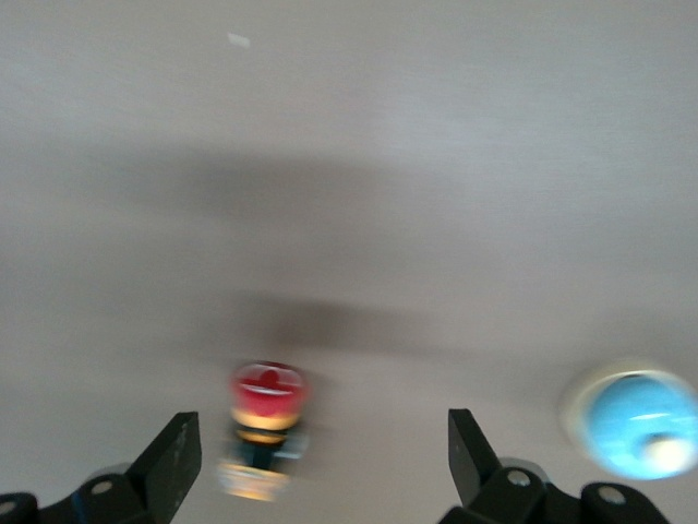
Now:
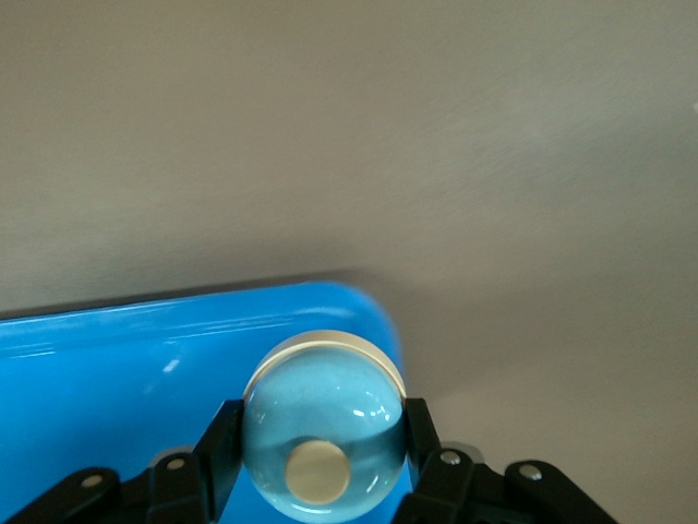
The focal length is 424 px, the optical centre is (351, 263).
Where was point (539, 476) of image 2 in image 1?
on the gripper
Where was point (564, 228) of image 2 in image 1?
[94, 107]
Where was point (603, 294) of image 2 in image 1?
[120, 185]
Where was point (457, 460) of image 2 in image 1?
on the gripper
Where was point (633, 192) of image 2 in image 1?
[165, 97]
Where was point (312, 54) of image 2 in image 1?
out of view
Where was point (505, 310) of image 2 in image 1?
[28, 165]
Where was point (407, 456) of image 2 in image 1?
on the gripper
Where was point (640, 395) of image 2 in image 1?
[138, 292]
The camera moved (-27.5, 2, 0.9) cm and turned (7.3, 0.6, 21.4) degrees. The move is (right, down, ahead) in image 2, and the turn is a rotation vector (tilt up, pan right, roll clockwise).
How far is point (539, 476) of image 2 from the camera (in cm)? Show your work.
In image 1: it moves with the camera, so can't triangulate
Depth by eye ≈ 10.1 cm
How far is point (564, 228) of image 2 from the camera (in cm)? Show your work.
In image 1: (94, 107)
Lens distortion: small
Without the rotation = (94, 107) rotated by (-7.3, -0.6, -21.4) degrees = (65, 266)
Parallax in x = 65 - 564 = -499 px
Pixels from centre = 65 - 351 = -286 px
Depth = (focal length * move right - pixels from centre * move ahead) / parallax = (424 * (-27.5) - (-286) * 0.9) / (-499) = (-11660 - (-257.4)) / (-499) = -11402.6 / (-499) = 22.9 cm
